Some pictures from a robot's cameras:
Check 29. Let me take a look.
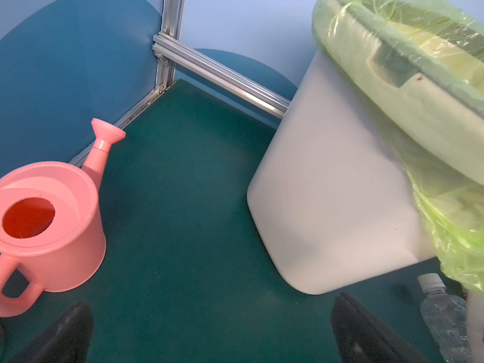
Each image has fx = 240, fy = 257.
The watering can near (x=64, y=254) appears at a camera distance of 21.9 centimeters.
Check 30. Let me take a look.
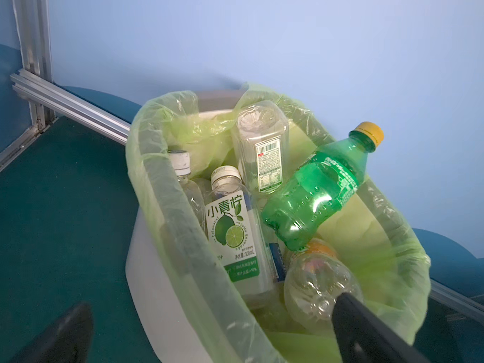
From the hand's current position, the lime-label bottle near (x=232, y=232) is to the right.
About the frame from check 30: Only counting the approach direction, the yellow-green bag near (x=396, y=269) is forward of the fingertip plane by 10.5 centimeters.
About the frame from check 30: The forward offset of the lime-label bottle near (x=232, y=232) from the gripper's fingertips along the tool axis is 14.3 centimeters.
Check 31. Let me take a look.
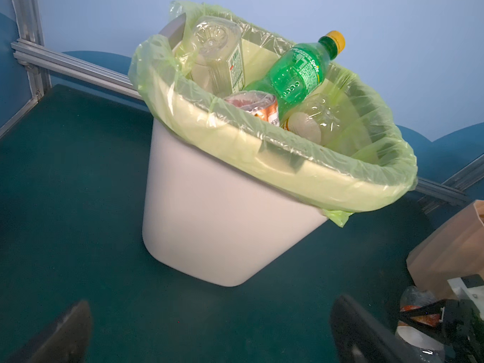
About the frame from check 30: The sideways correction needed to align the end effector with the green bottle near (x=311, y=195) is 11.2 centimeters right.
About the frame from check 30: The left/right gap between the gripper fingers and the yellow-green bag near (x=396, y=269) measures 18.7 centimeters right.
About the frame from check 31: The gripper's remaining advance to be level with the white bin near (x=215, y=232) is 15.6 centimeters.
